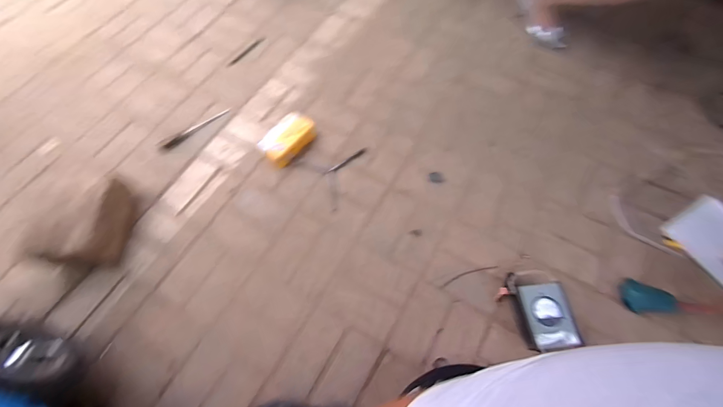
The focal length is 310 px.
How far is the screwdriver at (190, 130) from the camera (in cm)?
103.9
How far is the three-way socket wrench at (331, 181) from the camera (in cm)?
95.8
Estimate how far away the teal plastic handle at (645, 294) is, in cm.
77.5
